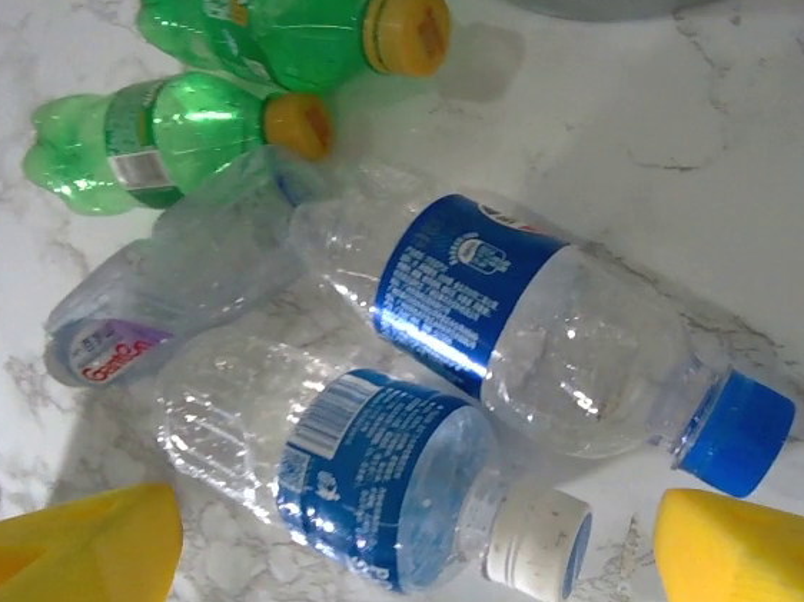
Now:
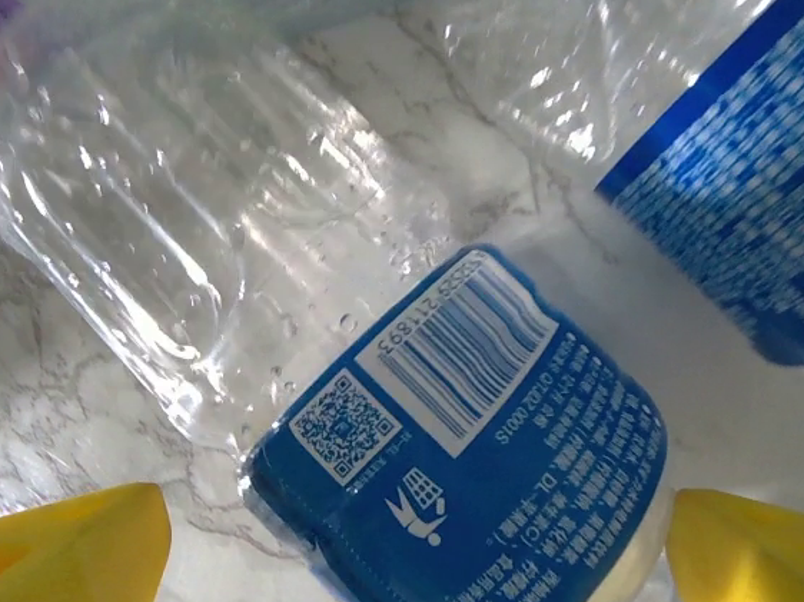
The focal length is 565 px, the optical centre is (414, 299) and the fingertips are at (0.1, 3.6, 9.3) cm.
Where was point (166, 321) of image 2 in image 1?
[232, 467]
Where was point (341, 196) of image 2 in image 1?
[284, 377]
